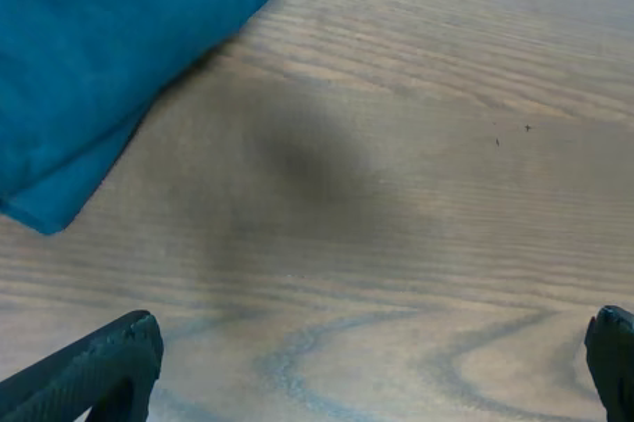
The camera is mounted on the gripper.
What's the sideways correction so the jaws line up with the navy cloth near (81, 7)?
Left 6.8 inches
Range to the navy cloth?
10.3 inches
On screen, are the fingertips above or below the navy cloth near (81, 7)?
Below
